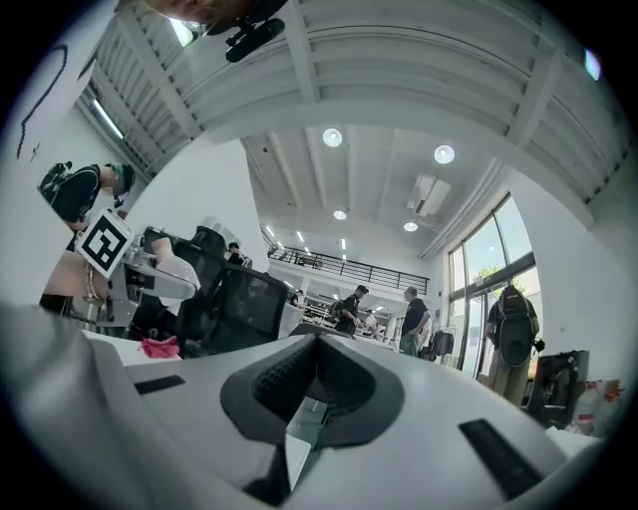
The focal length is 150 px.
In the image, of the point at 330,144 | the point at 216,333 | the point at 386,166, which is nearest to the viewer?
the point at 216,333

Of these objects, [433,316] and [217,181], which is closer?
[217,181]

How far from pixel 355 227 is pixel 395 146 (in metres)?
3.719

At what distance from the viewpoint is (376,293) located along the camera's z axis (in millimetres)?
5802

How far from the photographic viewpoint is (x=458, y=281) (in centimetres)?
430.8

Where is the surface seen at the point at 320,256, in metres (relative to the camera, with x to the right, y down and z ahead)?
(0.062, -0.037, 6.693)

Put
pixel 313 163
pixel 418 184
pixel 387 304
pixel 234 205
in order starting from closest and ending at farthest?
pixel 234 205
pixel 418 184
pixel 313 163
pixel 387 304

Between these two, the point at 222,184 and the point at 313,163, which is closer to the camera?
the point at 222,184

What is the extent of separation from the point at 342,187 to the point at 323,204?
1236 millimetres

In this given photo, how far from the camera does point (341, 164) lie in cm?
497.2

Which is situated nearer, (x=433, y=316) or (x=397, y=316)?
(x=433, y=316)

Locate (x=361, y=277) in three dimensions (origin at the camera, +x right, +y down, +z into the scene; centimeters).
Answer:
(179.4, 85.4, 619.7)

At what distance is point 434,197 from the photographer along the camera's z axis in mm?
4038

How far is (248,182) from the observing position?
3.411 m

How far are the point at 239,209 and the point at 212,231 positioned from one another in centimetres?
276.8

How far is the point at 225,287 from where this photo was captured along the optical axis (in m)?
0.898

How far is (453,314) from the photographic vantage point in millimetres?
4026

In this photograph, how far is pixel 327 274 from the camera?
6.234 m

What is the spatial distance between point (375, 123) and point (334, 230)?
5.792 meters

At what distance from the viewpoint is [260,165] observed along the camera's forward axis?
5.608 metres

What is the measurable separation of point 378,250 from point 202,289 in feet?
21.537

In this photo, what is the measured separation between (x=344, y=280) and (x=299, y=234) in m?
2.961

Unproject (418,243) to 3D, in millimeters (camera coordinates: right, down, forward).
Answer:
(4650, -651, 6275)
